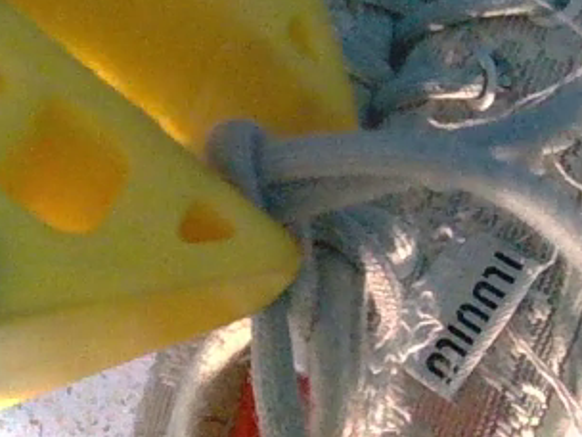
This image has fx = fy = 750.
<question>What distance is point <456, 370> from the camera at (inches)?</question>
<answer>about 4.3in</answer>
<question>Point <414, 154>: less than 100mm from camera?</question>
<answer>yep</answer>
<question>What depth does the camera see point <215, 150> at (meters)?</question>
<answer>about 0.084m</answer>
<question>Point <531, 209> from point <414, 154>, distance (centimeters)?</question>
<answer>about 3.0cm</answer>
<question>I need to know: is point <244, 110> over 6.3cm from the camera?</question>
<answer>yep</answer>
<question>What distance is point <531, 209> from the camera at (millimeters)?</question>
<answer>about 104mm</answer>
